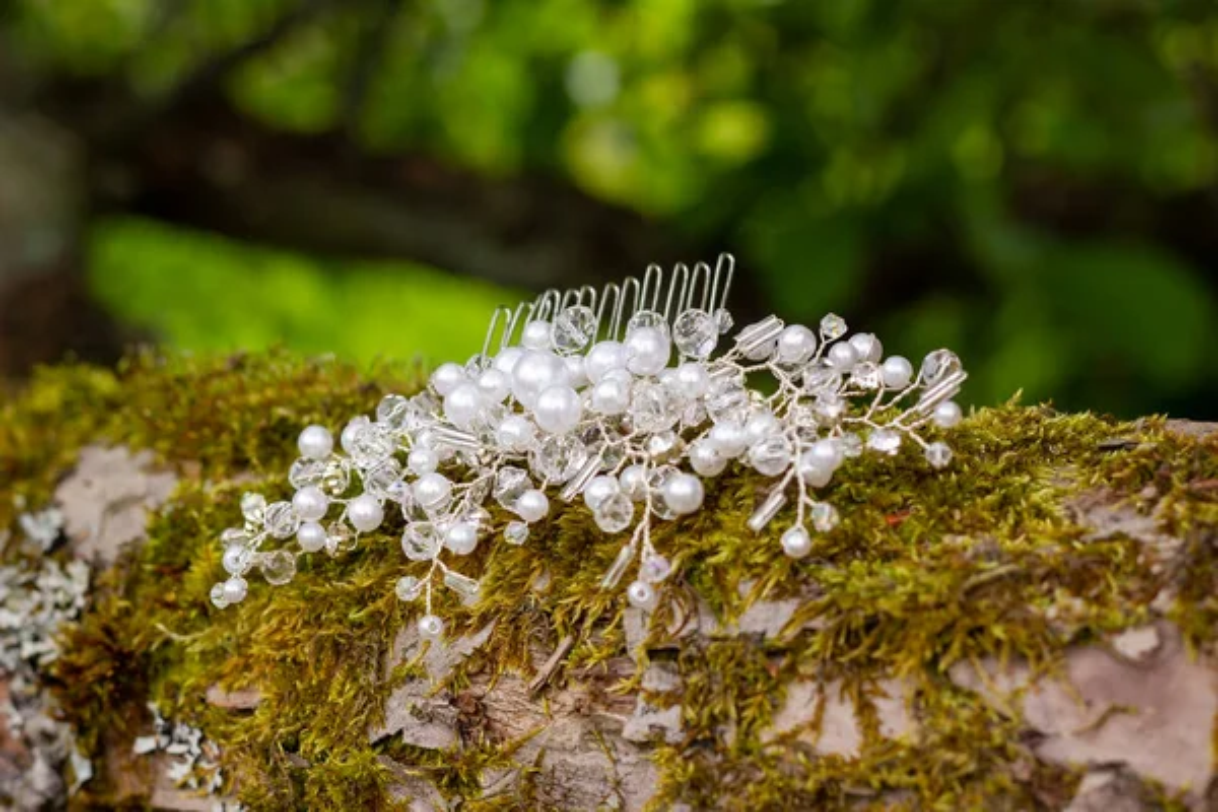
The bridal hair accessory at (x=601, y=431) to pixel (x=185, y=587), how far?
9.9 cm.
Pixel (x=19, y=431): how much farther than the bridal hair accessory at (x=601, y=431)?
9.3 cm.
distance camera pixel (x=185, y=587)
34.1 cm.
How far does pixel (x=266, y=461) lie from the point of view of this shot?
36.8 cm.
